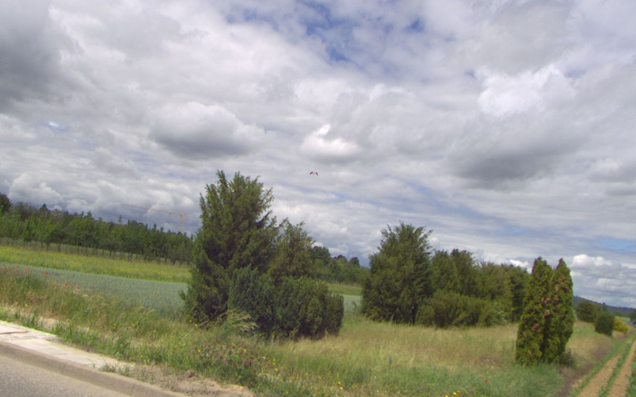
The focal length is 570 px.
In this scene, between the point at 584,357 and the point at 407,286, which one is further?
the point at 407,286

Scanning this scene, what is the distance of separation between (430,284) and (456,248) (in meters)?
10.2

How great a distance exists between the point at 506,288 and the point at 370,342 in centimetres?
3508

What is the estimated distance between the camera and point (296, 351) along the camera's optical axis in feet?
49.1

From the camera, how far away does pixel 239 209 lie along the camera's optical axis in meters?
18.8

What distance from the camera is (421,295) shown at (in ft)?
112

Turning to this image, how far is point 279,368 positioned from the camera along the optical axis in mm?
13405

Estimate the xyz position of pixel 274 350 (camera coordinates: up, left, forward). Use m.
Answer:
(-3.65, 1.08, 13.94)

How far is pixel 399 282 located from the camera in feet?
101

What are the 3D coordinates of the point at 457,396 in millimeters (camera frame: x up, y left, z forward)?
(-3888, -2829, 11678)

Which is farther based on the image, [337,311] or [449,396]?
[337,311]

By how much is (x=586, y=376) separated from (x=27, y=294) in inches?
928

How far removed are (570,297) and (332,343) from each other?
8.93 meters

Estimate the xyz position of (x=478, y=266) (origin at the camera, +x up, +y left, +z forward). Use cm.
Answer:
(-500, -1190, 4399)

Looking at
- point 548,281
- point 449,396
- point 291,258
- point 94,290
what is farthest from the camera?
point 291,258

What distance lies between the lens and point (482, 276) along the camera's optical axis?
49.3m

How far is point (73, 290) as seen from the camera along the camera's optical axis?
57.0 feet

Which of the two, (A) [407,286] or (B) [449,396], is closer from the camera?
(B) [449,396]

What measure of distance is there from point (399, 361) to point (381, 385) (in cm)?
408

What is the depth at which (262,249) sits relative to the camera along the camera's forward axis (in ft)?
62.5

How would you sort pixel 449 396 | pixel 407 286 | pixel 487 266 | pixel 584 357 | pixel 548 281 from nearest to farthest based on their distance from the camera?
pixel 449 396
pixel 548 281
pixel 584 357
pixel 407 286
pixel 487 266

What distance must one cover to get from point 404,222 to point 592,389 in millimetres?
13653

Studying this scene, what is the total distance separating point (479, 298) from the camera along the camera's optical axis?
149 feet
